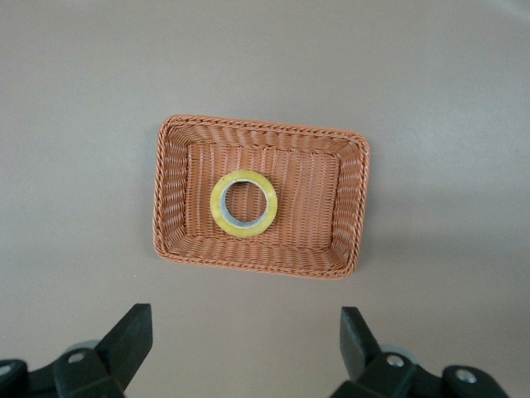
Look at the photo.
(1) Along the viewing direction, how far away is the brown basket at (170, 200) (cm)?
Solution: 55.4 centimeters
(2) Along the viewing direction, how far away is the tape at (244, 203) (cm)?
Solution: 58.7 centimeters
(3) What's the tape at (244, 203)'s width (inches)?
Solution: 4.4 inches
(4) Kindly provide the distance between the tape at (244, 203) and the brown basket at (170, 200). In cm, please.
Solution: 13.1 centimeters
